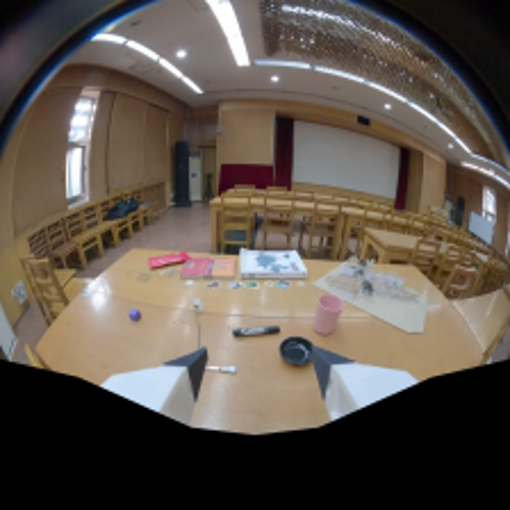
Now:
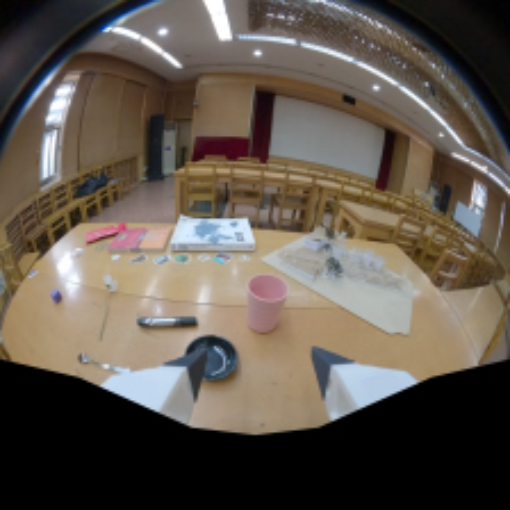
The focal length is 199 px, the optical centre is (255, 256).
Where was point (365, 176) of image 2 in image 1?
[384, 197]
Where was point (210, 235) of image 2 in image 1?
[271, 265]
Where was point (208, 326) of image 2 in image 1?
[287, 332]
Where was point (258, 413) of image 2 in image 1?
hidden
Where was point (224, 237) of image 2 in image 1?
[282, 267]
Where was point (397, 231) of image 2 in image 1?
[415, 252]
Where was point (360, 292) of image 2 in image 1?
[387, 305]
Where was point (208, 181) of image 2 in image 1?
[243, 211]
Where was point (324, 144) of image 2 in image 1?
[344, 168]
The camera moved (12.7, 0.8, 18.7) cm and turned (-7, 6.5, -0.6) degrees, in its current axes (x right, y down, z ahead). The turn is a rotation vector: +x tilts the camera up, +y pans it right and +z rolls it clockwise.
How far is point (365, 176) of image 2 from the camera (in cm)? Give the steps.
In image 1: (384, 197)
Lens distortion: too large to triangulate
Depth: about 588.6 cm
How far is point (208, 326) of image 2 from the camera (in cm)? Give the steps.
In image 1: (287, 332)
Lens distortion: too large to triangulate
Depth: about 39.5 cm
